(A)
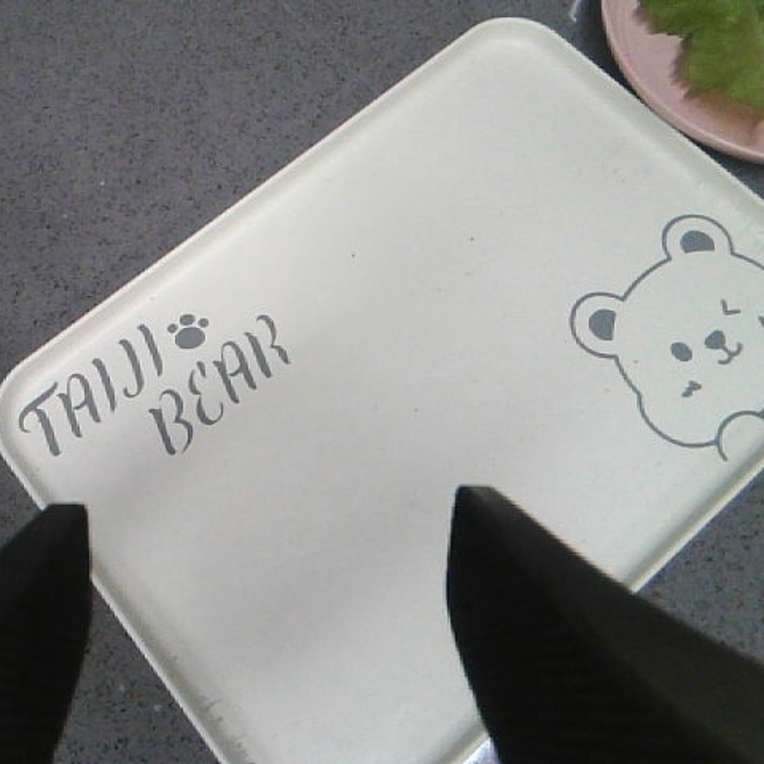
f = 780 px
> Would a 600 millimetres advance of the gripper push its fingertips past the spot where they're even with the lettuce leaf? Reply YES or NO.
YES.
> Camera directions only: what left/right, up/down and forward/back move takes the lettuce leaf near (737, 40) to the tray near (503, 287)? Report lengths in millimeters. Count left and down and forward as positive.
[134, 137, -23]
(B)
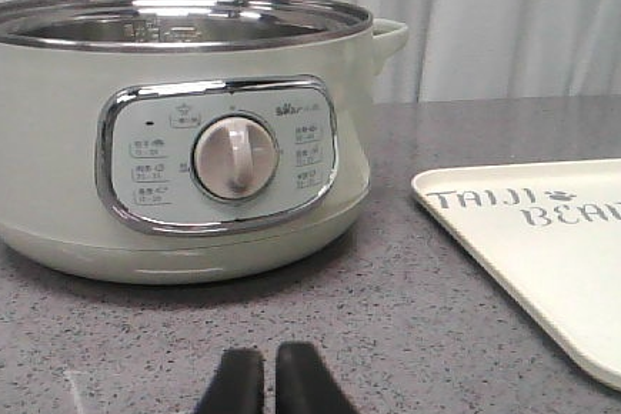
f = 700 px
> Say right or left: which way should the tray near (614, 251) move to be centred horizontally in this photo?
left
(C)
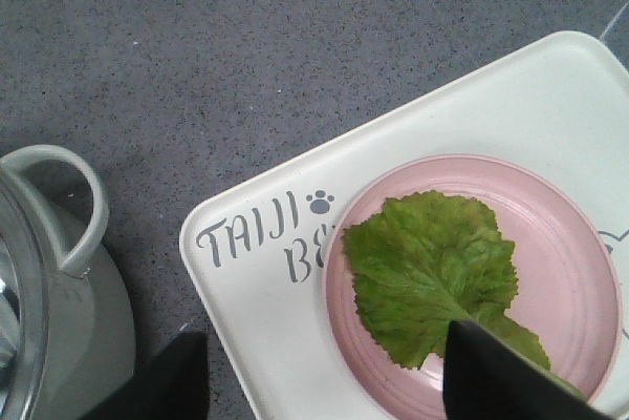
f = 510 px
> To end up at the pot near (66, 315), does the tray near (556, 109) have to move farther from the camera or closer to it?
closer
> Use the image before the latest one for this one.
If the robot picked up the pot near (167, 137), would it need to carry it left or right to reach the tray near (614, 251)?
right
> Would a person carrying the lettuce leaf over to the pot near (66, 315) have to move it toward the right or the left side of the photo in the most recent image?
left
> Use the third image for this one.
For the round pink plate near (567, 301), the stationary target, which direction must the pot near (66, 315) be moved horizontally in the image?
right
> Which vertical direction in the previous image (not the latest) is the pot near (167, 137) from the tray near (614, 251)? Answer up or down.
up
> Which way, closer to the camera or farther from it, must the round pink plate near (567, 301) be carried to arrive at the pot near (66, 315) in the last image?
closer
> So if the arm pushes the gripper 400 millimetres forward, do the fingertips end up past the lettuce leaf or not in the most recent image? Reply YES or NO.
YES.
